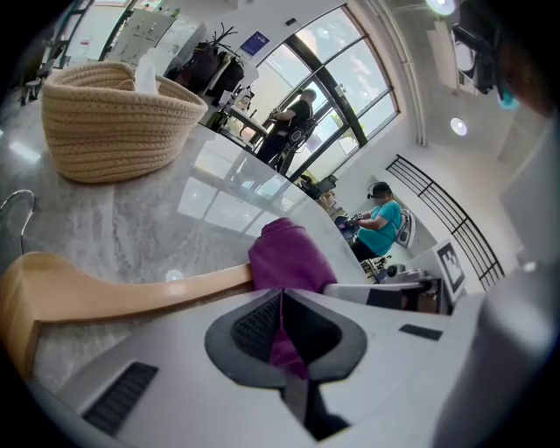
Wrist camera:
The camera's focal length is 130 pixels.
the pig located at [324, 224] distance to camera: can't see any pig
depth diff the spot at [211, 156] - the spot at [240, 284]: 0.129 metres
distance camera to the spot at [273, 220]: 0.269 metres
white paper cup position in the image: white paper cup not visible
camera-to-cloth located at [288, 258] distance: 0.137 metres
